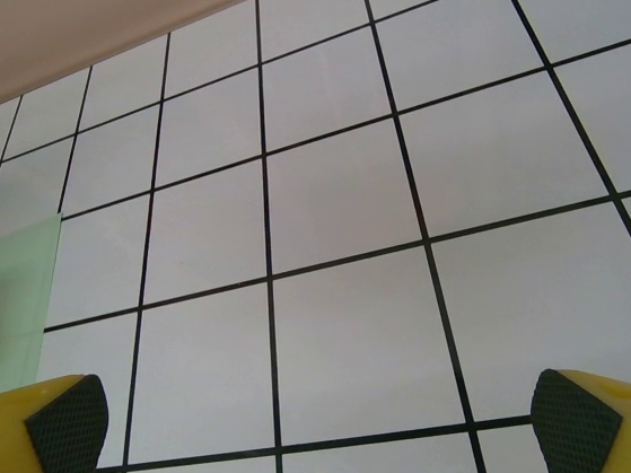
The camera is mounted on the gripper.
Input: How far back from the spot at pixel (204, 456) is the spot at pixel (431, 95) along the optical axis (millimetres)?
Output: 55mm
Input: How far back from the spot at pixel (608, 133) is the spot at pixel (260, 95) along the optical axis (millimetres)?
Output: 112mm
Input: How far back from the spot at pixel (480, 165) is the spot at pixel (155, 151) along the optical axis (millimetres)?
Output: 108mm
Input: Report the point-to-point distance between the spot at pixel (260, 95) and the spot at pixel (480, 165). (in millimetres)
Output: 187mm
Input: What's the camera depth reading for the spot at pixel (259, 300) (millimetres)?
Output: 281mm
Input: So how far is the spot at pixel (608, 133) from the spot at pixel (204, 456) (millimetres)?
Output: 291mm
